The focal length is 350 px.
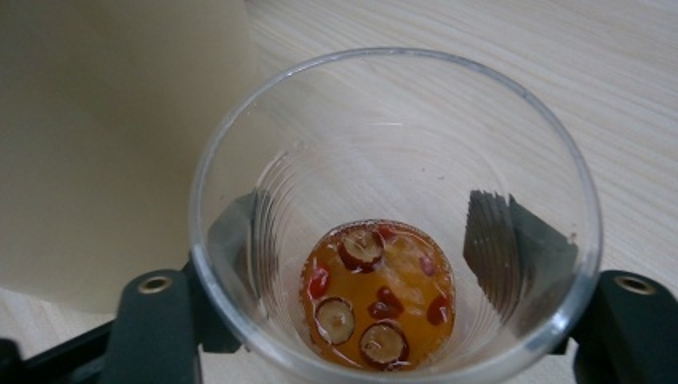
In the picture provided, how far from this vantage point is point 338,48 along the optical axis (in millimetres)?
243

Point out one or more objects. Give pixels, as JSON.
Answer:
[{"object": "clear plastic cup", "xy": [400, 151]}]

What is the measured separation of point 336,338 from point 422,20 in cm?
23.5

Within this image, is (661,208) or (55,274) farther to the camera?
(661,208)

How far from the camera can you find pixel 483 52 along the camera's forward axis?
0.759 ft

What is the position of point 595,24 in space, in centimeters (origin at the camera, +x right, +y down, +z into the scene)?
(18.0, -11.7, 24.2)

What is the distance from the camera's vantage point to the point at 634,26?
0.781 feet

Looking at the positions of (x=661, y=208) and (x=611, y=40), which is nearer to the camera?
(x=661, y=208)

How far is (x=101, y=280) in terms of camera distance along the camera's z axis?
12.7 centimetres

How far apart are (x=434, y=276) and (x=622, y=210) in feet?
0.353

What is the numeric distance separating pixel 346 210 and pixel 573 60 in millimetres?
184

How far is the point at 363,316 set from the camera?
11.6cm

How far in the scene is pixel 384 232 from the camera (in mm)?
124

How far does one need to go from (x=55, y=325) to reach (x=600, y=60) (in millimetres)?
327

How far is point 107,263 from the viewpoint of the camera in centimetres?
12.1

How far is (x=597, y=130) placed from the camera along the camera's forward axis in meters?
0.187

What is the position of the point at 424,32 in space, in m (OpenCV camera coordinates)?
(0.062, -0.114, 0.248)

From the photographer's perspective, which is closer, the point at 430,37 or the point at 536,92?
the point at 536,92
